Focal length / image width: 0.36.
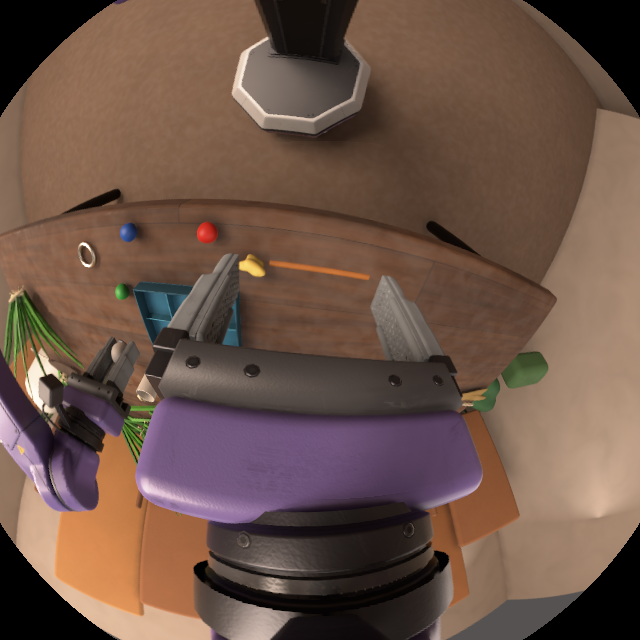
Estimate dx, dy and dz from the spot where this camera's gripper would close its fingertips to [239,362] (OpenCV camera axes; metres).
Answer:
(-0.016, 0.038, -0.090)

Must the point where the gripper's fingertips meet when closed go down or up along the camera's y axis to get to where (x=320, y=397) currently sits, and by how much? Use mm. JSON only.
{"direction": "down", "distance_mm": 46}

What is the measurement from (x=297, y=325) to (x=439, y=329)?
0.323 metres

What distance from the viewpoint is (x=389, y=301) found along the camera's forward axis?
0.424 ft

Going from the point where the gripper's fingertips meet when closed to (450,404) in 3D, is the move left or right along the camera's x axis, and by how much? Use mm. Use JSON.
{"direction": "right", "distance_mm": 49}

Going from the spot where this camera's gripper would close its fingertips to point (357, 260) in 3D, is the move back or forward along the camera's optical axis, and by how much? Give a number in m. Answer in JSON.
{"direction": "forward", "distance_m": 0.213}

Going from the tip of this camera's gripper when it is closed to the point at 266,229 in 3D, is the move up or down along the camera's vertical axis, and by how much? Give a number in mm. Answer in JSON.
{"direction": "up", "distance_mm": 112}

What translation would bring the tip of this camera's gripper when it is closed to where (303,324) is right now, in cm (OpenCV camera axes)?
(-2.6, 3.5, 29.8)

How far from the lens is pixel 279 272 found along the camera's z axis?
372mm

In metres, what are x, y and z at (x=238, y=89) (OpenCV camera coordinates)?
(-0.287, -0.813, 0.472)

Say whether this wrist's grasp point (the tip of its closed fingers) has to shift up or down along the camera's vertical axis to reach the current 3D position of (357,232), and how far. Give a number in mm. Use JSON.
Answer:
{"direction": "up", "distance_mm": 110}

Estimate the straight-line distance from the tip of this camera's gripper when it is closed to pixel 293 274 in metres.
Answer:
0.234

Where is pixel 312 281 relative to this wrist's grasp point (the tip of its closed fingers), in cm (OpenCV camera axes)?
(-0.6, -4.0, 23.6)

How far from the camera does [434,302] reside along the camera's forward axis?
0.428 m

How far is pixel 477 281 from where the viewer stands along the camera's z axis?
396 millimetres

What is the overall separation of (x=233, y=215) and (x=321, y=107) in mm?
640

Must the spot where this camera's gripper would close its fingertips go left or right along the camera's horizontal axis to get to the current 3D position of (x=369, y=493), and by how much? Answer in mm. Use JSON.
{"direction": "right", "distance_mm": 18}

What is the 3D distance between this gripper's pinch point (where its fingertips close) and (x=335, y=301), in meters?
0.268

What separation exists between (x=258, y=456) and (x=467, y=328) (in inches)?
22.92

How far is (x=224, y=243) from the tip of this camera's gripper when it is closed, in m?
0.251
